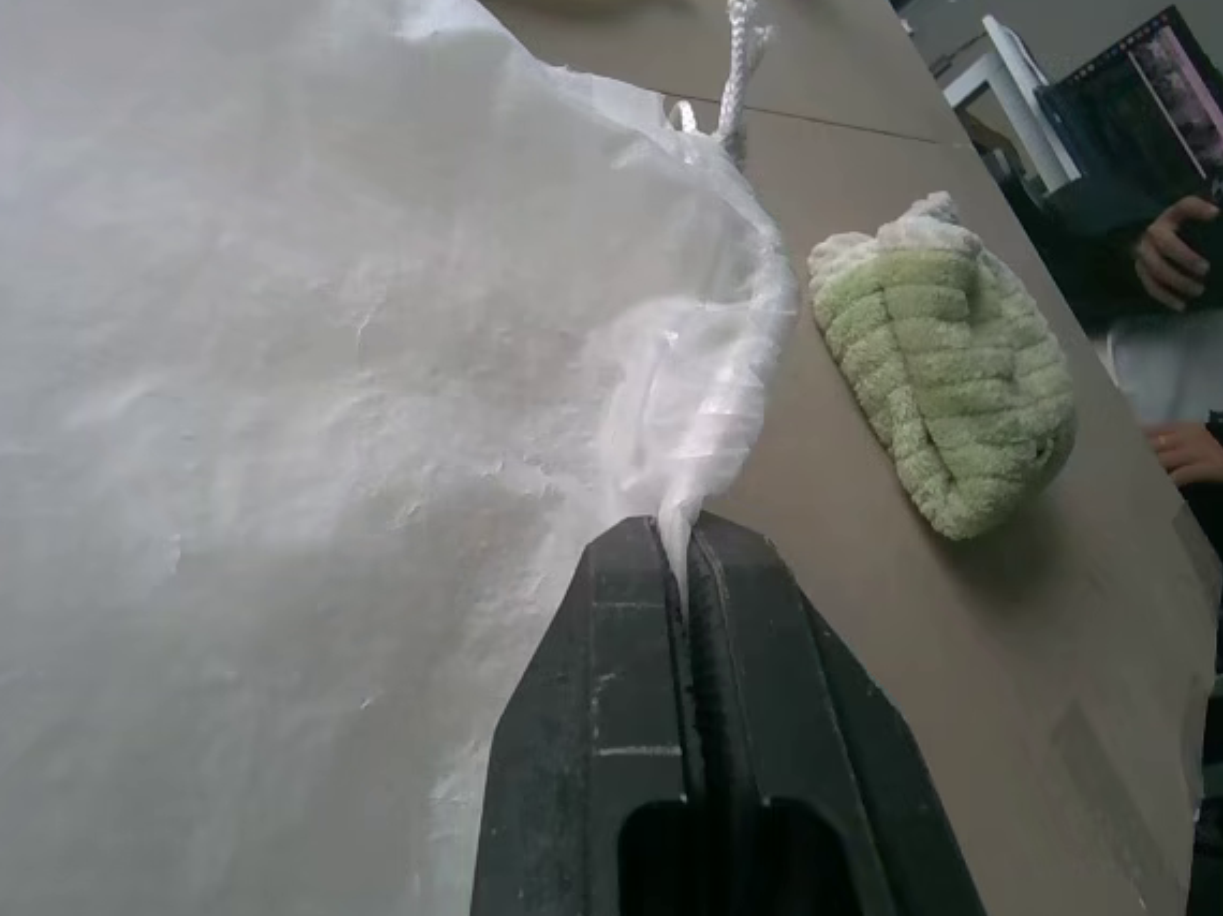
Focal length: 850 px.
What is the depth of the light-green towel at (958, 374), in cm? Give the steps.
Physical span ≈ 11.0 cm
Edges: (880, 228), (1026, 498)
Apparent span = √((1026 - 880)² + (498 - 228)²) = 307 px
Depth = focal length · physical span / apparent span = 850 · 11.0 / 307 = 30.5 cm
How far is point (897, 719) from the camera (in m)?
0.067
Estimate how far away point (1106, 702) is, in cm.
34.9
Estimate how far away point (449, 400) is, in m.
0.119
